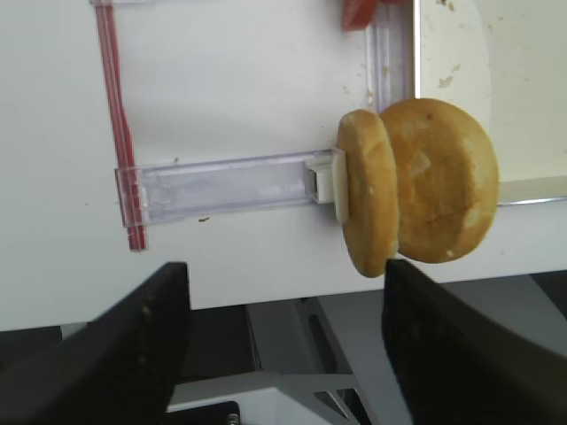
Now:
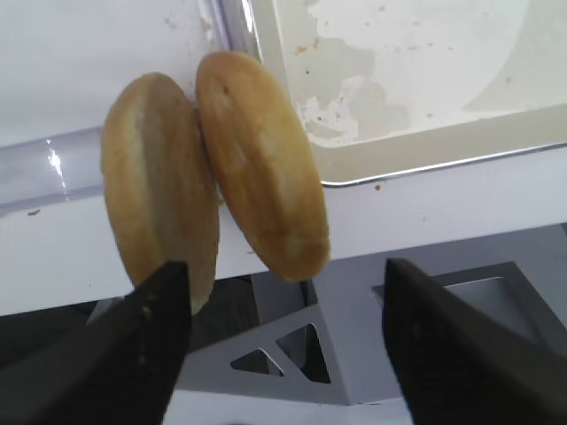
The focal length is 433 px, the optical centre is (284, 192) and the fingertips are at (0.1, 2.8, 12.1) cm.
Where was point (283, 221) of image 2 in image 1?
[469, 198]
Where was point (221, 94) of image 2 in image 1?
[420, 120]
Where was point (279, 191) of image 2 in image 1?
[474, 173]
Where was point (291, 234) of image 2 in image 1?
[473, 207]
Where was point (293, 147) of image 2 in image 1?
[485, 147]
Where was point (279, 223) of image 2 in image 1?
[463, 201]
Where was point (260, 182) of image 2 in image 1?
[446, 176]
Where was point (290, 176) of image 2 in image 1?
[481, 164]
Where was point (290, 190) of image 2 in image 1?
[481, 173]
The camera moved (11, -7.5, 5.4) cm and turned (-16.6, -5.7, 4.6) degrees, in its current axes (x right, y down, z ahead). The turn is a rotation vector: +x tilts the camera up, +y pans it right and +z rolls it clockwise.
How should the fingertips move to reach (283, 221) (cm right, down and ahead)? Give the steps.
Match in image 1: (469, 198)
Lens distortion: small
Corrected for the turn = (469, 198) rotated by (16.6, 5.7, -4.6) degrees = (527, 48)
Shift in x = 527 - 283 = 244 px
Pixels from centre = 527 - 284 = 243 px
Depth = (focal length * move right - pixels from centre * move ahead) / shift = (433 * 11 - 243 * 5.4) / 244 = (4763 - 1312.2) / 244 = 3450.8 / 244 = 14.1 cm
Right of the camera = (x - centre x) * depth / focal length = (283 - 284) * 14.1 / 433 = 0.0 cm
Down from the camera = (y - centre y) * depth / focal length = (221 - 192) * 14.1 / 433 = 0.9 cm
Offset = (right, down, depth) - fingertips = (0.0, 0.9, 14.1) - (0.1, 2.8, 12.1) = (-0.1, -1.9, 2.0) cm
Between the fingers? no
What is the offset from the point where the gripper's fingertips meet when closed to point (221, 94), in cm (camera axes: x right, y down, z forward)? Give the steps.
Match in image 1: (420, 120)
Lens distortion: small
Corrected for the turn = (420, 120) rotated by (16.6, 5.7, -4.6) degrees = (474, -40)
Shift in x = 474 - 221 = 253 px
Pixels from centre = 474 - 284 = 190 px
Depth = (focal length * move right - pixels from centre * move ahead) / shift = (433 * 11 - 190 * 5.4) / 253 = (4763 - 1026) / 253 = 3737 / 253 = 14.8 cm
Right of the camera = (x - centre x) * depth / focal length = (221 - 284) * 14.8 / 433 = -2.2 cm
Down from the camera = (y - centre y) * depth / focal length = (94 - 192) * 14.8 / 433 = -3.3 cm
Offset = (right, down, depth) - fingertips = (-2.2, -3.3, 14.8) - (0.1, 2.8, 12.1) = (-2.3, -6.1, 2.7) cm
Between the fingers? no
